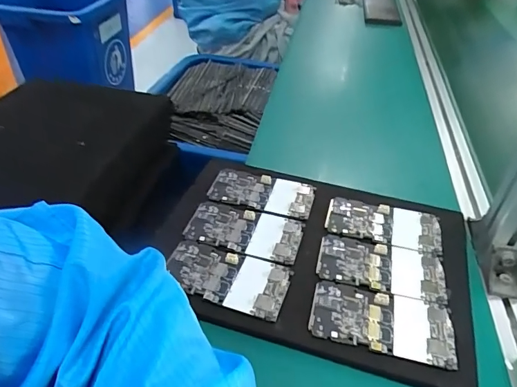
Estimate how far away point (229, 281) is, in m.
0.43
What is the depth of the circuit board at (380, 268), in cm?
44.9
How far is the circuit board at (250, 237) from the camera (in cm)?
48.5
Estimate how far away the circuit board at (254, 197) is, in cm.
53.8
